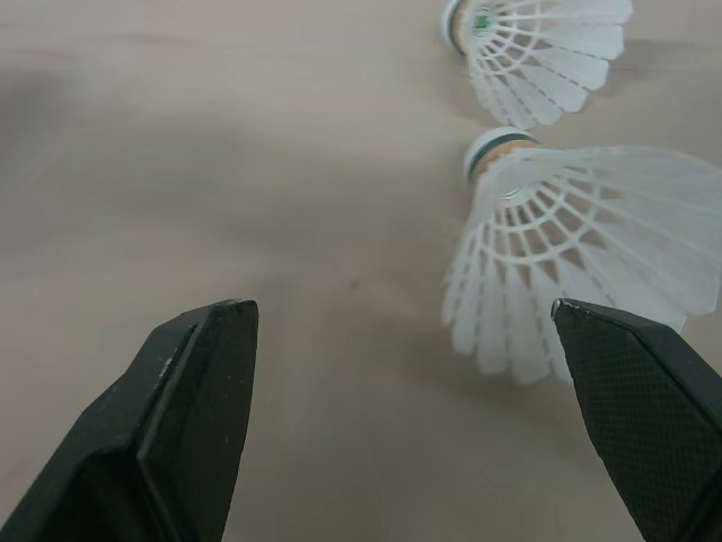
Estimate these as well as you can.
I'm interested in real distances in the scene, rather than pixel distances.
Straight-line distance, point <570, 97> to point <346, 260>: 0.125 m.
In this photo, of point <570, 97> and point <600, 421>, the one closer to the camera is point <600, 421>.
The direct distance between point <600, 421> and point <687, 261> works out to 0.065 m.
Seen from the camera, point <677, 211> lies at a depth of 0.120 m.
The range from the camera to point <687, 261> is 0.116 m.
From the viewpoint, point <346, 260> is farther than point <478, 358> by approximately 0.035 m.
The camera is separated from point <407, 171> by 0.172 m.
